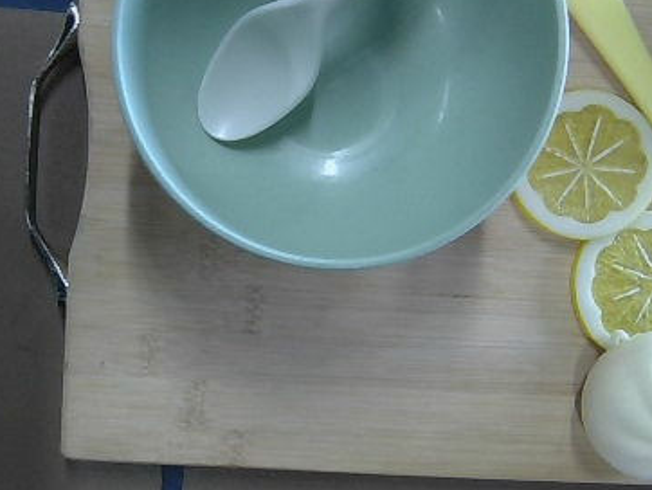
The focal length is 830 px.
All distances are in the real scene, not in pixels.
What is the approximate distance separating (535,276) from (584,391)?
4.9 centimetres

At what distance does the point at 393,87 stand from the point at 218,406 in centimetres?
13.8

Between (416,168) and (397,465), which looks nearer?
(416,168)

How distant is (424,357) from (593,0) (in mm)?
154

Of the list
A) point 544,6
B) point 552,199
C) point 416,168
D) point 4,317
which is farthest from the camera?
point 552,199

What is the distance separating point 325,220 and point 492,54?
0.078m

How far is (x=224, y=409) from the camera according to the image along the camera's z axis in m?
0.322

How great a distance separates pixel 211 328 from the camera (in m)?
0.322

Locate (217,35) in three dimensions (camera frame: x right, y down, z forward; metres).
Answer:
(-0.038, -0.073, 0.295)

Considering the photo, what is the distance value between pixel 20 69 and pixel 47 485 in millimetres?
164

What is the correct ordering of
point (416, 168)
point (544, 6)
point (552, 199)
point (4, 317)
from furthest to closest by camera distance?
point (552, 199) → point (4, 317) → point (416, 168) → point (544, 6)

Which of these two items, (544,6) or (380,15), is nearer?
(544,6)

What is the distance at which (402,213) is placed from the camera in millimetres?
282

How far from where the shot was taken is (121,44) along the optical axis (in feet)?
0.833

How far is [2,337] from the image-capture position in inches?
12.48

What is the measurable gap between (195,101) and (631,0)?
0.180 meters

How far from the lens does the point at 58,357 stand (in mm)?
320

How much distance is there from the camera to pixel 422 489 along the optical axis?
34.0 cm

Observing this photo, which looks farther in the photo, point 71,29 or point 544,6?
point 71,29

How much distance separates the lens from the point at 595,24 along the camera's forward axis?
344mm

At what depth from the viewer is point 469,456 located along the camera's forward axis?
338 mm

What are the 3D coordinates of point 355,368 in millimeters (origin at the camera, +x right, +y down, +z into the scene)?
(12, 49, 331)

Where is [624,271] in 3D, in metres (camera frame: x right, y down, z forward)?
(0.119, 0.011, 0.346)
